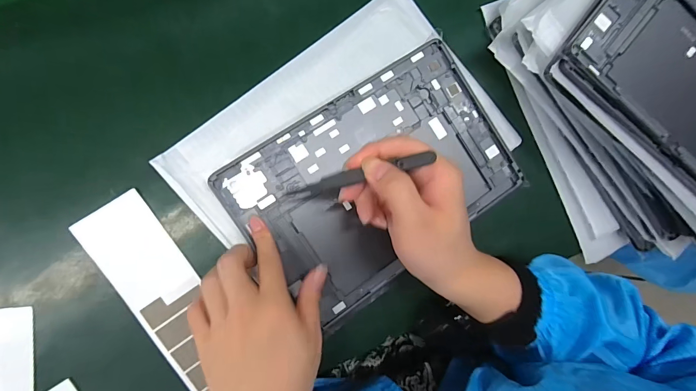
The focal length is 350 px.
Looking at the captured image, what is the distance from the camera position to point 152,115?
0.29 metres

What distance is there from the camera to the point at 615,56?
0.30m

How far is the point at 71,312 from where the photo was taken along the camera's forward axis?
280 mm

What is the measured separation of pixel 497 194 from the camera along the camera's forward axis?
0.35m

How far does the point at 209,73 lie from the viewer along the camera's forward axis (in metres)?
0.31

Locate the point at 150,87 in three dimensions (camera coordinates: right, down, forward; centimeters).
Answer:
(-16.6, -9.1, 29.2)

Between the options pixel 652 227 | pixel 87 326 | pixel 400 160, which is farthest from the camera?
pixel 652 227

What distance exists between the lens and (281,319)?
25.1cm

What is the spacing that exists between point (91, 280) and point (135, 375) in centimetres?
8.8

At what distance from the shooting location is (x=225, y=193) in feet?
0.98

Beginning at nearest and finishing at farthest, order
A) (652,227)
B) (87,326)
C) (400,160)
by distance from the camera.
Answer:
(400,160)
(87,326)
(652,227)

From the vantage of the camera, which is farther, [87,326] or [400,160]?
[87,326]

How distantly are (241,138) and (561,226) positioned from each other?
0.33m

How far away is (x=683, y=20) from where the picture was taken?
0.30 metres

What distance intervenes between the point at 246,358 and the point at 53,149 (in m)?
0.23

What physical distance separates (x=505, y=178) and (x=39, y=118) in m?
0.41

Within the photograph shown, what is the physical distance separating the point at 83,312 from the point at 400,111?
0.32 meters

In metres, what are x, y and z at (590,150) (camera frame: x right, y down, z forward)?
(0.238, -0.044, 0.342)

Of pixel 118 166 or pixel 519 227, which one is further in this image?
pixel 519 227

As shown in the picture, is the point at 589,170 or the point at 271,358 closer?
the point at 271,358

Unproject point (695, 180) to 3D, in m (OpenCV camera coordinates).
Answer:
(0.307, -0.013, 0.307)

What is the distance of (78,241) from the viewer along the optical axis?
0.28 metres

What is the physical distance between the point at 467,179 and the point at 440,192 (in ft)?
0.42
